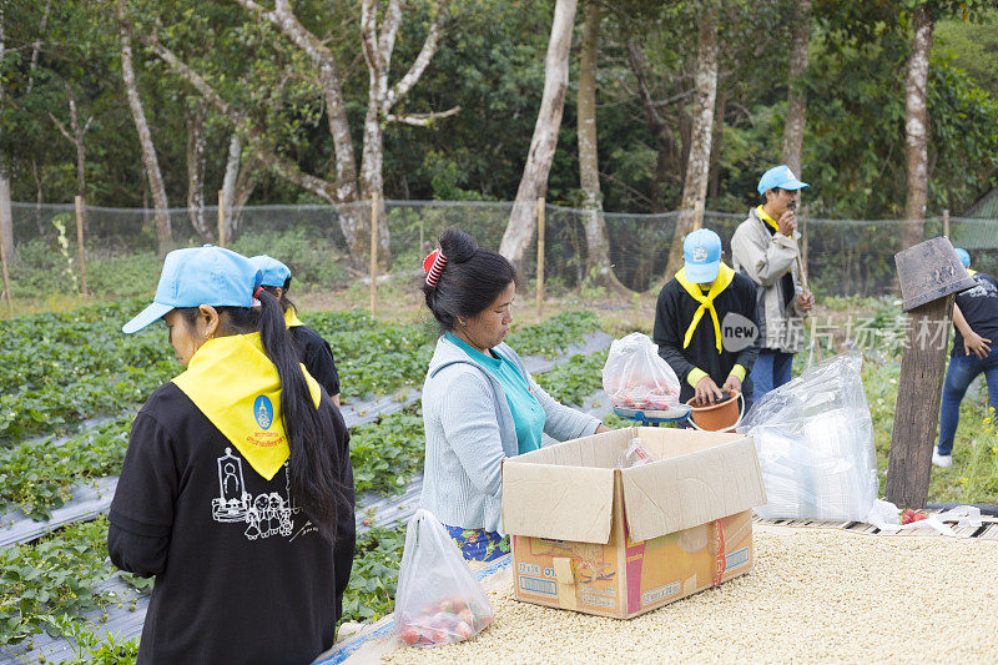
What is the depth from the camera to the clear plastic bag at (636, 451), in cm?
306.6
